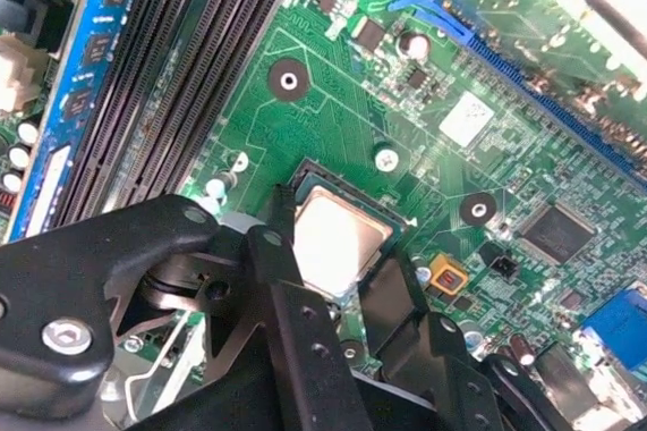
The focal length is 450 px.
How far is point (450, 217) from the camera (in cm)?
15.2
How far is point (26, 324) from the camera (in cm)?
6.5
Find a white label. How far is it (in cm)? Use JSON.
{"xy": [469, 116], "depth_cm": 13.5}
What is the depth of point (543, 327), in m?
0.17
